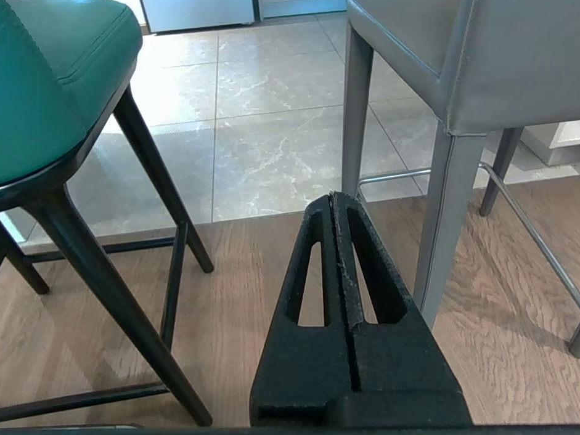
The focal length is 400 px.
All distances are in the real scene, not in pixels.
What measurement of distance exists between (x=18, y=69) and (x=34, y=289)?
801 mm

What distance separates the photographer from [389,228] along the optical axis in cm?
106.7

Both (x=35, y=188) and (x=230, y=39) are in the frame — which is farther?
(x=230, y=39)

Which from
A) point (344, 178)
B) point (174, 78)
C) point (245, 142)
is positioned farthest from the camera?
point (174, 78)

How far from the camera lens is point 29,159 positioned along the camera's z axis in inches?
13.98

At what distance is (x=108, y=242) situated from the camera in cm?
108.8

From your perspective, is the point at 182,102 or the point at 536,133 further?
the point at 182,102

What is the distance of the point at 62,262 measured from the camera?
1.041m

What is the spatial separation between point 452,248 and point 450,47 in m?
0.245

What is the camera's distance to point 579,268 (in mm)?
912

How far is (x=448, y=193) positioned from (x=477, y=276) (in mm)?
569

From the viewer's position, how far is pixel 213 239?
1076 mm

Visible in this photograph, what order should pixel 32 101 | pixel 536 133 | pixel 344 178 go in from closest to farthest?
pixel 32 101 → pixel 344 178 → pixel 536 133

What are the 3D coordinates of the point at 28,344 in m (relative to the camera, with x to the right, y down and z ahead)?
(-0.569, 0.276, 0.870)

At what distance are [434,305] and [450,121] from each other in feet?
0.971

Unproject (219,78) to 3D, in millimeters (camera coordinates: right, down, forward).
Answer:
(-323, -639, 1849)

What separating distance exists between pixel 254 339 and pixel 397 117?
1.018 m

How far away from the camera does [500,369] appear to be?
0.756m

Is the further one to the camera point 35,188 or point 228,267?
point 228,267

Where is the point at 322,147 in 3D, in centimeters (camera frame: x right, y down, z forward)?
(11.0, -23.8, 137.0)

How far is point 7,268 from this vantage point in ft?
3.410

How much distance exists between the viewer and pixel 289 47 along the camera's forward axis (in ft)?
6.836

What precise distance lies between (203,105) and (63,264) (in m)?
0.883
